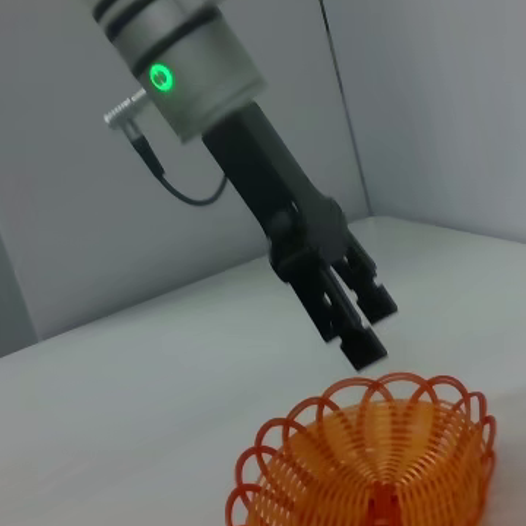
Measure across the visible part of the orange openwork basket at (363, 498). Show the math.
Physical size: about 12.1 cm
Edge pixels: (237, 485), (488, 485)
Size in pixels = 488 - 237 = 251 px
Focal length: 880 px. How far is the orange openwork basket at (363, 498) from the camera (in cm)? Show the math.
Distance from the camera = focal length * physical size / size in pixels = 880 * 12.1 / 251 = 42.4 cm
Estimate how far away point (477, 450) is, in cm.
43.1
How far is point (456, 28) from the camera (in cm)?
75.0
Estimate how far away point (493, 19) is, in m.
0.703
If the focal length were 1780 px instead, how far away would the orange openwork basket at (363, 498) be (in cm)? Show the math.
Distance from the camera = focal length * physical size / size in pixels = 1780 * 12.1 / 251 = 85.8 cm
